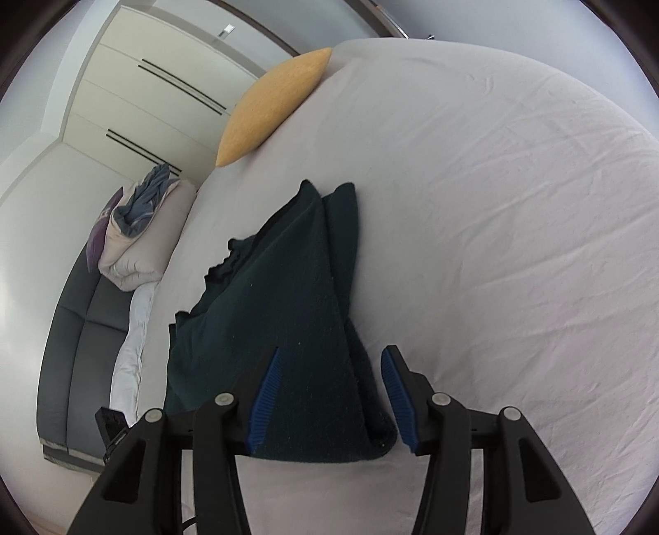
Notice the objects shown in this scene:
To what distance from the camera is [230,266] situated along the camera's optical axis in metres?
0.354

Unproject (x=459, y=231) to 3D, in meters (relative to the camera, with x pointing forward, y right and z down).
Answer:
(0.134, 0.075, -0.031)

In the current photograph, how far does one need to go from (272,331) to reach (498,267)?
16.8cm

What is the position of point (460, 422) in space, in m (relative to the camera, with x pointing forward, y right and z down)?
(0.062, 0.039, 0.042)

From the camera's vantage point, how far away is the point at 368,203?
202 mm

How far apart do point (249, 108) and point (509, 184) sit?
2.123 feet

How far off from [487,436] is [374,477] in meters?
0.086

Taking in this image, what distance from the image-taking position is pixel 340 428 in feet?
0.423

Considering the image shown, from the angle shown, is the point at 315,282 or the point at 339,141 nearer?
the point at 315,282

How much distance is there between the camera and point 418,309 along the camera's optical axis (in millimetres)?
140

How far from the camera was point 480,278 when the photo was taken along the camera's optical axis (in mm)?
116

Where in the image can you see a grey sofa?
[78,329]

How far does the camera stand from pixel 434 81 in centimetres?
19.8

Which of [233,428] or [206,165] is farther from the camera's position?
[206,165]

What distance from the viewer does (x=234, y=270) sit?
0.337 m

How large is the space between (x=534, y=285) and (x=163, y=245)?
139.3cm

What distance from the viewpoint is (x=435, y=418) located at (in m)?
0.069

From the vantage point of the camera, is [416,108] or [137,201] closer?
[416,108]
